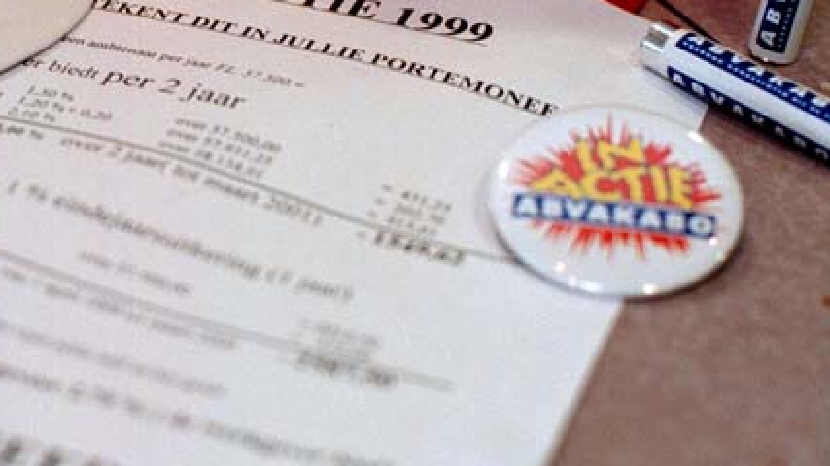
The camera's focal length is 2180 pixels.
Prompt: Set the gripper width for the round pin badge: how wide is it?
A: 5.7 centimetres
B: 12.1 centimetres
Response: A

